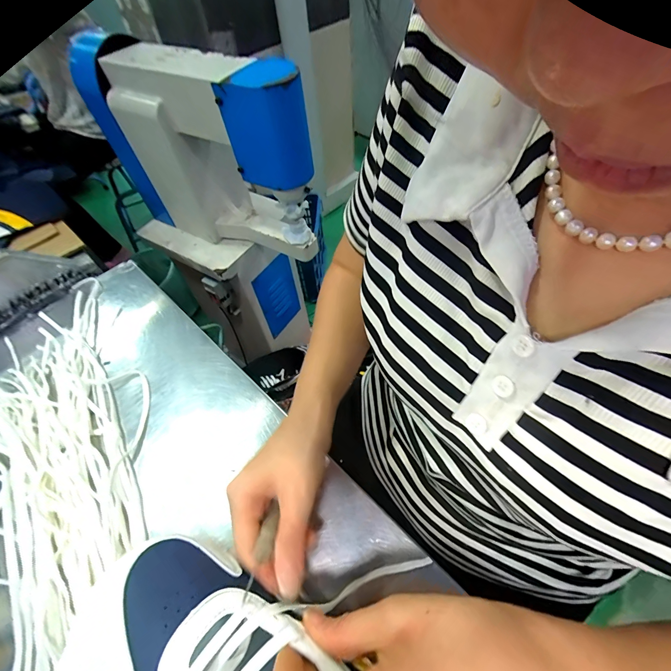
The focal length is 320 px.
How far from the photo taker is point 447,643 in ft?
0.51

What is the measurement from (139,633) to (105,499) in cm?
19.2

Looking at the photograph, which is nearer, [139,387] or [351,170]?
[139,387]

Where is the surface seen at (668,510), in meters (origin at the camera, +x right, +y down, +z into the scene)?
(0.141, 0.074, 0.137)

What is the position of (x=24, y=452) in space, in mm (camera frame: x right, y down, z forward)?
(-336, 126, 351)

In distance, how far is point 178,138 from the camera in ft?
2.03

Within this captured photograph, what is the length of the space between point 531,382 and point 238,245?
0.68 meters

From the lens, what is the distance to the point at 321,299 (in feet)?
1.21

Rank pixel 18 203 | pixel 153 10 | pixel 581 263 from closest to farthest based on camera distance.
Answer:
pixel 581 263, pixel 18 203, pixel 153 10

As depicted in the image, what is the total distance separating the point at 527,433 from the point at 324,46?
1860mm

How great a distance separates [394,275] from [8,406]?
1.587 ft

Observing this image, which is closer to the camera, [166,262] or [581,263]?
[581,263]

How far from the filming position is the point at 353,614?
0.602 feet

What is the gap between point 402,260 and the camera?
218mm

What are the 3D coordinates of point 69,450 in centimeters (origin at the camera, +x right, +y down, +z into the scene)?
(-29.0, 12.5, 35.4)

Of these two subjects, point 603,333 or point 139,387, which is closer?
point 603,333

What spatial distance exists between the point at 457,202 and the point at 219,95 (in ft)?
1.49

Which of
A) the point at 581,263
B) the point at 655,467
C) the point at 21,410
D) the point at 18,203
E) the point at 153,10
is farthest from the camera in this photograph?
the point at 153,10

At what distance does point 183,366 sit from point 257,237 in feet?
1.28

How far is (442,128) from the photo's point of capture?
0.18 m

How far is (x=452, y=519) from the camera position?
1.096 feet

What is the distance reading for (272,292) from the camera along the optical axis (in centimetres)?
86.8

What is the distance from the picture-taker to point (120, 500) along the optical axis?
0.32 m
